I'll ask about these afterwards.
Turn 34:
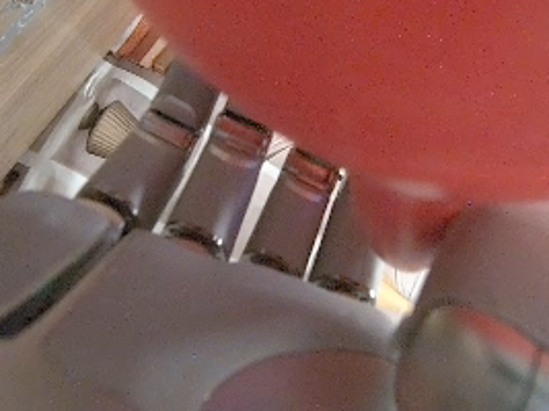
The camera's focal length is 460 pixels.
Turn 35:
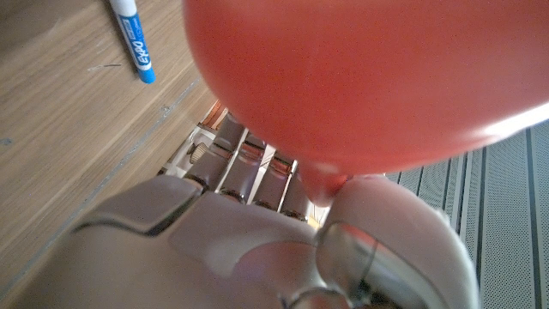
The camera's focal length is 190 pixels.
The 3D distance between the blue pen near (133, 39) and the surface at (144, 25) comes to 3 cm.
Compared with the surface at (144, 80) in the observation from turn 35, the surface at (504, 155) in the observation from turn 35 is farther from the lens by 100 cm.
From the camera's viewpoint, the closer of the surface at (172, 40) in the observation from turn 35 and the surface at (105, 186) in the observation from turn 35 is the surface at (172, 40) in the observation from turn 35.
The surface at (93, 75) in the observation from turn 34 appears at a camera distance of 64 cm.
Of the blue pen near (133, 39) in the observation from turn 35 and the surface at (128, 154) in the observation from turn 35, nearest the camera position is the blue pen near (133, 39) in the observation from turn 35.
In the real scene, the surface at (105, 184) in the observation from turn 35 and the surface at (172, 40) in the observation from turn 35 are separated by 27 cm, point to point.
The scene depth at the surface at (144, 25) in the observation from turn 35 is 21 cm.
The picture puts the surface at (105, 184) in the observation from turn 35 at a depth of 34 cm.
